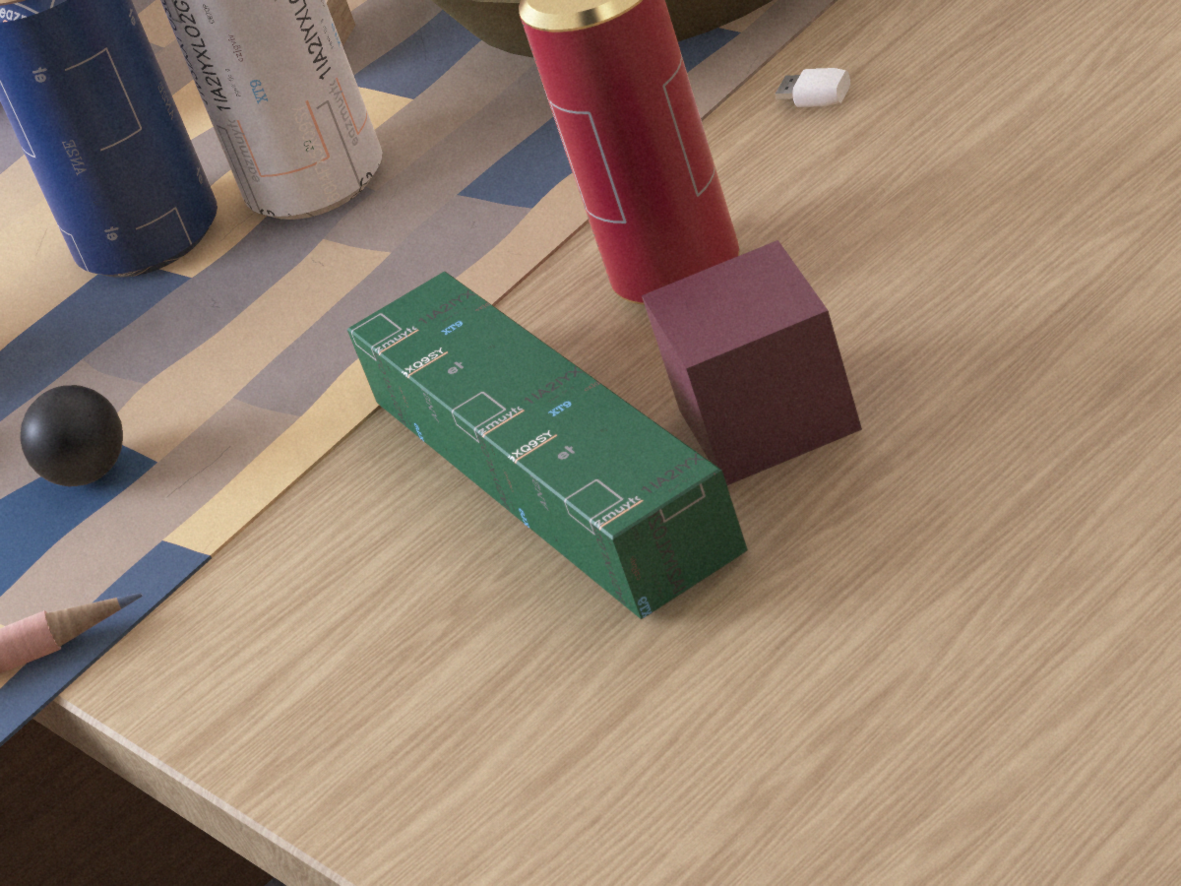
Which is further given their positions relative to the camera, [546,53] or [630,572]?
[546,53]

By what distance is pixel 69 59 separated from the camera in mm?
1219

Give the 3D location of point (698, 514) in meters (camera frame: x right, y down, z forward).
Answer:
(0.036, 0.024, 1.001)

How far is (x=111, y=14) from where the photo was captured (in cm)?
122.5

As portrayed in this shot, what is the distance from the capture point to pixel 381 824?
0.965 m

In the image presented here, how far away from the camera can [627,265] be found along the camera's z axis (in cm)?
114.5

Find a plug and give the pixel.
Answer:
[815,88]

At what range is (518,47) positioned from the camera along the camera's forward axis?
4.391 feet

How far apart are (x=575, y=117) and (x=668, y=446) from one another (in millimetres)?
155

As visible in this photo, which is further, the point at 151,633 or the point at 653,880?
the point at 151,633

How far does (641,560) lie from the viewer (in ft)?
3.268

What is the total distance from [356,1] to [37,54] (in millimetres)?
255

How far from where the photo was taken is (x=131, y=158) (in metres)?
1.251

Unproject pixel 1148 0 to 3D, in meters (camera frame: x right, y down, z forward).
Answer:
(0.233, -0.185, 1.236)

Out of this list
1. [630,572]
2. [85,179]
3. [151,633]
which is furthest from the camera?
[85,179]

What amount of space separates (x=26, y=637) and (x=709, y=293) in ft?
0.910

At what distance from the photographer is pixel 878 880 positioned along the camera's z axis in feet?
2.900

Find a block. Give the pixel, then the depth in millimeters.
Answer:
(753, 361), 1031 millimeters

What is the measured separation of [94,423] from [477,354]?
0.161 meters
